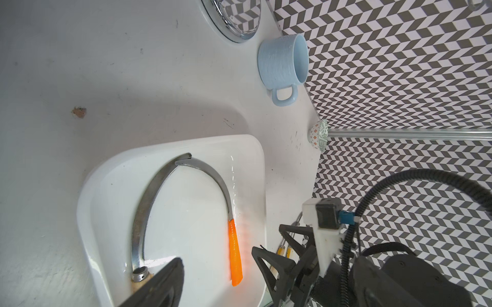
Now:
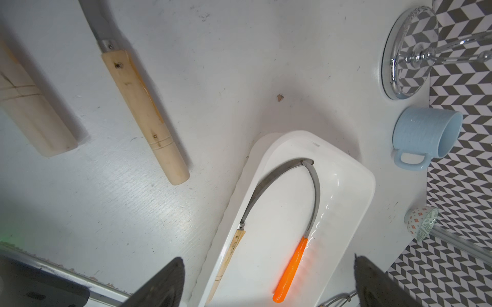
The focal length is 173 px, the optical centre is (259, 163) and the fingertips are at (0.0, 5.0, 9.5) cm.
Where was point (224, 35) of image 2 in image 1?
out of view
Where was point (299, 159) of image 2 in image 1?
[169, 162]
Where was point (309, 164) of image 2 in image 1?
[186, 160]
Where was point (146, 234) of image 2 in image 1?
out of view
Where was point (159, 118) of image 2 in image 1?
out of view
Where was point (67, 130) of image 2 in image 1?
out of view
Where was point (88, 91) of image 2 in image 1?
out of view
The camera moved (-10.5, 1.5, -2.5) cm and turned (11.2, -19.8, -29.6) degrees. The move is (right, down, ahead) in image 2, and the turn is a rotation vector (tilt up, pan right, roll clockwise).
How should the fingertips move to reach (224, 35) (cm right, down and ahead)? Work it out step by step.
Match in image 1: out of view, so can't triangulate
Estimated depth ≈ 20.4 cm
Right of the camera ≈ -4.2 cm
Down from the camera ≈ -14.2 cm
From the fingertips = (right, down, depth) - fingertips = (-4.2, -14.2, 20.4) - (0.0, 5.0, 9.5) = (-4.2, -19.2, 10.9) cm
Between the fingers? no
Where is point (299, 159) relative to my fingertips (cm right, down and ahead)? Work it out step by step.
Match in image 1: (169, 162)
Lens distortion: small
With the camera's turn undone = (169, 162) rotated by (-11.2, 19.8, 29.6) degrees = (236, 168)
Parallax in x = 236 - 299 = -63 px
Pixels from centre = 236 - 259 = -23 px
Depth = (focal length · move right - pixels from centre · move ahead) / parallax = (173 · (-10.5) - (-23) · (-2.5)) / (-63) = (-1816.5 - 57.5) / (-63) = -1874 / (-63) = 29.7 cm
Right of the camera = (x - centre x) · depth / focal length = (299 - 259) · 29.7 / 173 = 6.9 cm
Down from the camera = (y - centre y) · depth / focal length = (159 - 163) · 29.7 / 173 = -0.7 cm
From the fingertips = (right, down, depth) - fingertips = (6.9, -0.7, 29.7) - (0.0, 5.0, 9.5) = (6.9, -5.7, 20.2) cm
Between the fingers? no
